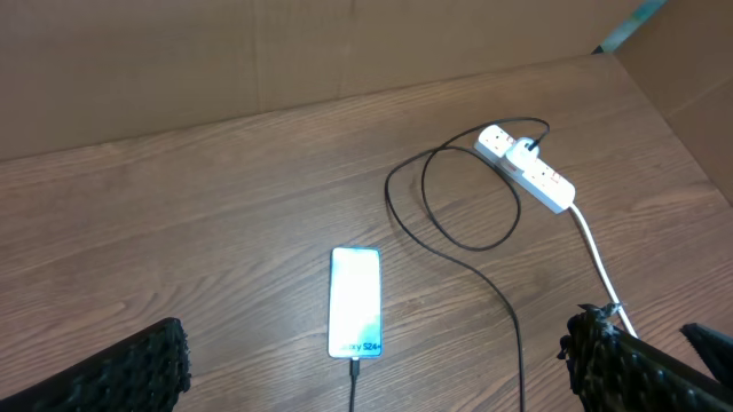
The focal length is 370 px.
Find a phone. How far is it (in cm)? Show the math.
Position in the image: (355, 313)
Edges: (355, 247), (355, 357)
Span in pixels = 357 - 247 = 110 px
Actual span ≈ 15.8 cm
Depth = focal length × actual span / span in pixels = 370 × 15.8 / 110 = 53.1 cm
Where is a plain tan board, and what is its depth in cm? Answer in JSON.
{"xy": [676, 56], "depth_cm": 82.8}
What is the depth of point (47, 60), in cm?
43.5
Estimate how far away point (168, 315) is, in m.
0.50
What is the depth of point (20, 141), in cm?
51.7
